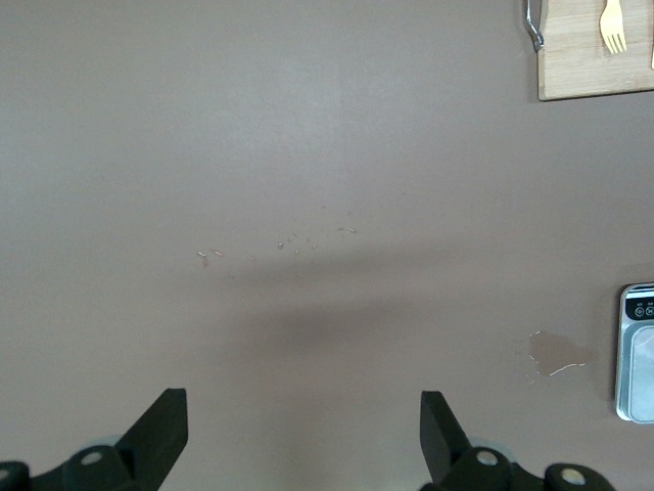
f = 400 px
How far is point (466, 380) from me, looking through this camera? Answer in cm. roughly 57.4 centimeters
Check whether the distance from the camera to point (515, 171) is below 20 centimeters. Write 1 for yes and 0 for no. 0
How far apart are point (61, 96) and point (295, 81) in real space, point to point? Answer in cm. roughly 29.4 centimeters
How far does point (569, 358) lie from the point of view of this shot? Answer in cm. roughly 56.8 centimeters
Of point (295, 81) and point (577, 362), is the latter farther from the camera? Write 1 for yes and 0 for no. 1
